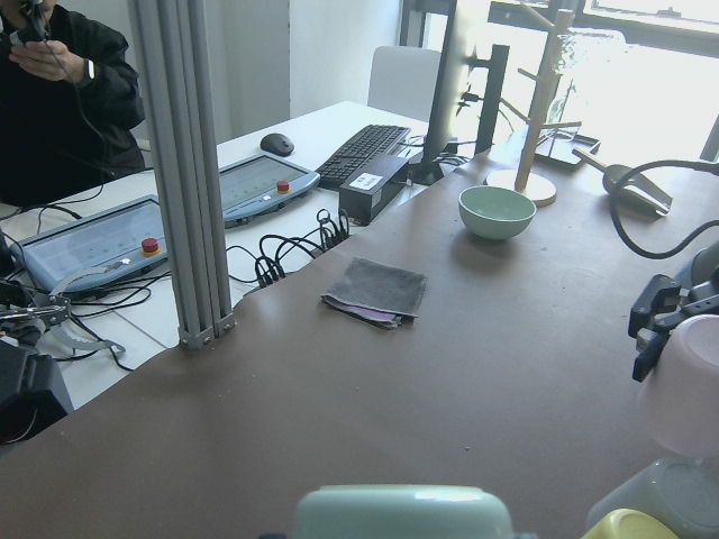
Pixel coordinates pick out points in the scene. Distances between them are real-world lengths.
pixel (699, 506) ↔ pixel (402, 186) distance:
105.7 cm
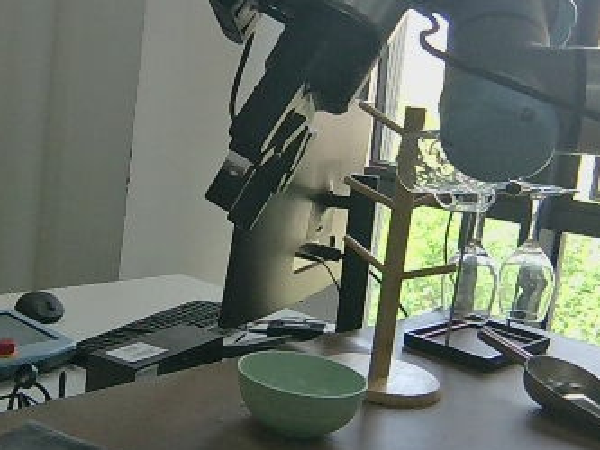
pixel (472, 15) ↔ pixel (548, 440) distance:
51.5 cm
